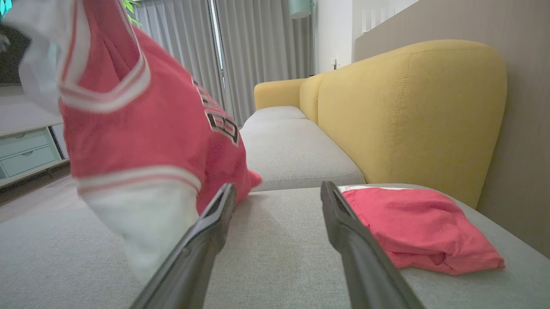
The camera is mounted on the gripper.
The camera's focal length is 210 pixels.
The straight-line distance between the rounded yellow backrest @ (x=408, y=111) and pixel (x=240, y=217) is 0.48 m.
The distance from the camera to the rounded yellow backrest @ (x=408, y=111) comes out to 0.52 m.
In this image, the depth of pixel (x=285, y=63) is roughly 3.42 m.
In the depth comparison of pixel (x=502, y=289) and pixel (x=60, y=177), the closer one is pixel (x=502, y=289).
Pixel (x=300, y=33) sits 3.27 m from the camera.
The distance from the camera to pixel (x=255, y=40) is 3.31 m.
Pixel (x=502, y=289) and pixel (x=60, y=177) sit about 2.89 m from each other.
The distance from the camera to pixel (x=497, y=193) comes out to 0.56 m.
